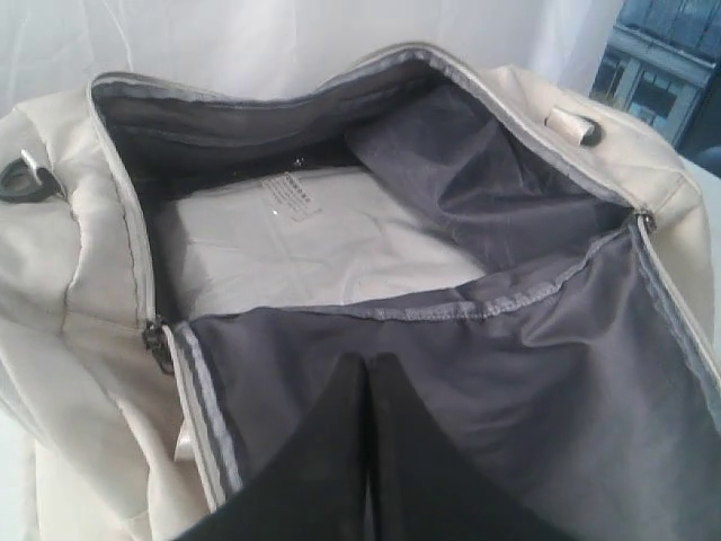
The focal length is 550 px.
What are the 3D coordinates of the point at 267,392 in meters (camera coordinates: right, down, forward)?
(-0.042, 0.067, 0.254)

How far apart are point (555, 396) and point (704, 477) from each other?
0.077m

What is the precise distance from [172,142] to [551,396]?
0.339 metres

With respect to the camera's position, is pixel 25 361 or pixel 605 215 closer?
pixel 25 361

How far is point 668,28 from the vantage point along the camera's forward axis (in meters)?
1.600

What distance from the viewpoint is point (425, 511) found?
0.211 ft

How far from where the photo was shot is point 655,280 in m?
0.346

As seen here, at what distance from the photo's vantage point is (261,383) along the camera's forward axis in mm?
257

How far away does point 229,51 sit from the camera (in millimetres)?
729

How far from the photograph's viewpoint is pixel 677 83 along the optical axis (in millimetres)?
1630

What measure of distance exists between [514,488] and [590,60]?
92.2 cm

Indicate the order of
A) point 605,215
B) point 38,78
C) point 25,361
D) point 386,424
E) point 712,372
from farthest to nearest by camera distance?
point 38,78 → point 605,215 → point 712,372 → point 25,361 → point 386,424

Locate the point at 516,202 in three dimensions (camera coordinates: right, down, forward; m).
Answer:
(0.125, -0.035, 0.439)

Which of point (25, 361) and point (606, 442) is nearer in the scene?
point (25, 361)

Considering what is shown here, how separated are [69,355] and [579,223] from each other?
340mm

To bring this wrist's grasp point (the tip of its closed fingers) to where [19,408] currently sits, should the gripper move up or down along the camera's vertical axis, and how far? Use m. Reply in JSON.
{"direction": "down", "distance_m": 0.035}

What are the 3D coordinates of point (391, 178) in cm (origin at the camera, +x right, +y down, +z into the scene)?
(2.8, -5.8, 47.2)

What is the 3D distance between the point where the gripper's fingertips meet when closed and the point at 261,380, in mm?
150

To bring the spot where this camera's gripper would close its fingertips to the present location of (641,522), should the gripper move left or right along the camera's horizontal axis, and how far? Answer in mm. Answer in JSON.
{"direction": "right", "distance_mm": 134}

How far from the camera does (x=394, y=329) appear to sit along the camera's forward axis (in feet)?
1.132

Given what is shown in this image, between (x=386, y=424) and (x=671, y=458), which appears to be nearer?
(x=386, y=424)

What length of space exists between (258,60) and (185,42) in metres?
0.096

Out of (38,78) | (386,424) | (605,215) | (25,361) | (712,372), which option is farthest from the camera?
(38,78)

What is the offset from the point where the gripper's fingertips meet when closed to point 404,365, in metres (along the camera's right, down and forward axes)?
(0.025, 0.038, 0.203)

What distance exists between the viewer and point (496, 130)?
0.475 meters

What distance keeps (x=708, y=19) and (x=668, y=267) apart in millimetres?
1481

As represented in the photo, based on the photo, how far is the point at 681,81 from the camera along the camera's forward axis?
161.9cm
